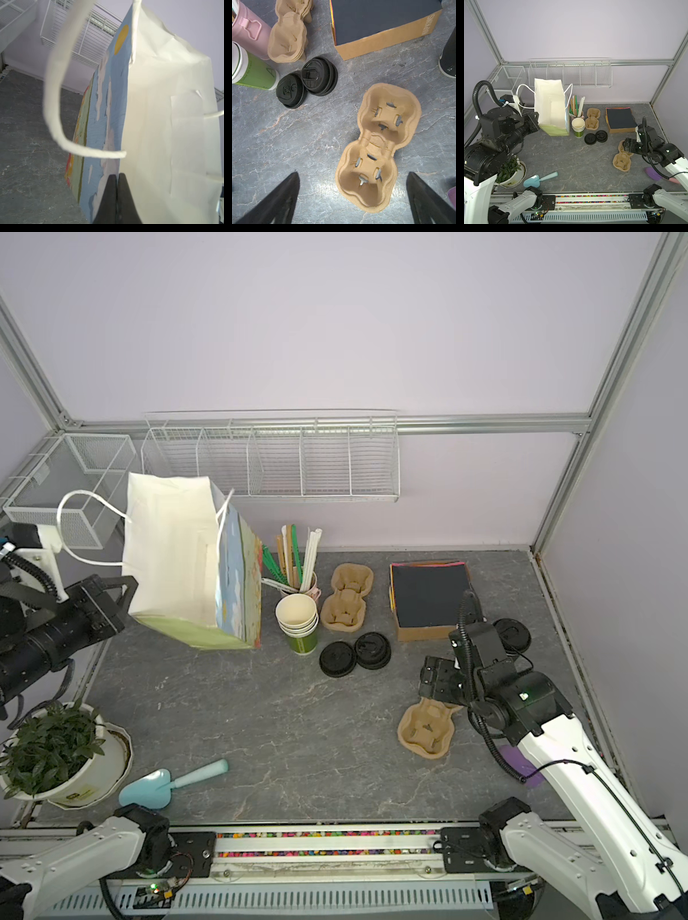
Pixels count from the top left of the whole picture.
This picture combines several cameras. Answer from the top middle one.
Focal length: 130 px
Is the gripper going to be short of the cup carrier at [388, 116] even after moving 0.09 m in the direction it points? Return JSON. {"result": true}
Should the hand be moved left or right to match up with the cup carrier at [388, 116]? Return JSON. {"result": "right"}
